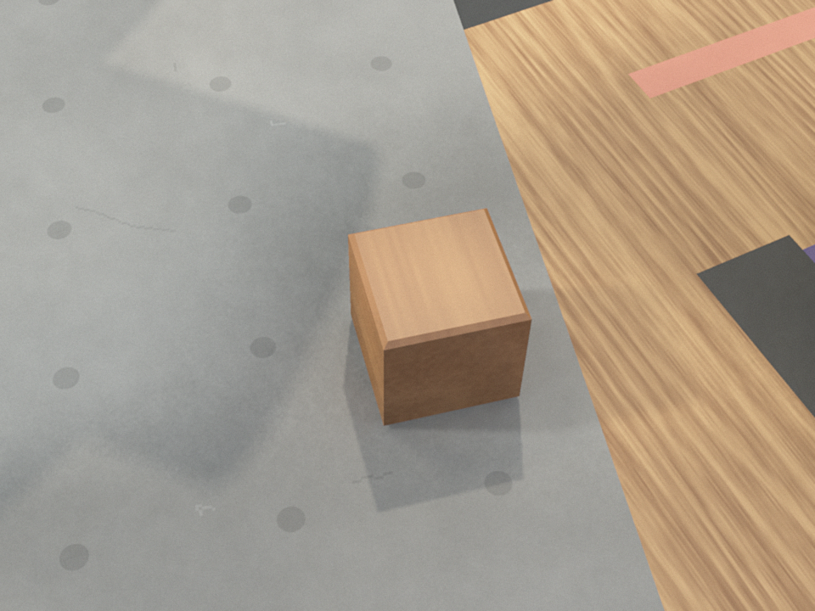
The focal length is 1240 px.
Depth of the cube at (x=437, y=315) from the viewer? 27.9 centimeters
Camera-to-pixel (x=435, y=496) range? 29.0 centimeters
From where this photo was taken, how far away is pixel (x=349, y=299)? 32.5 centimeters
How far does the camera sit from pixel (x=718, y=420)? 30.5 centimeters
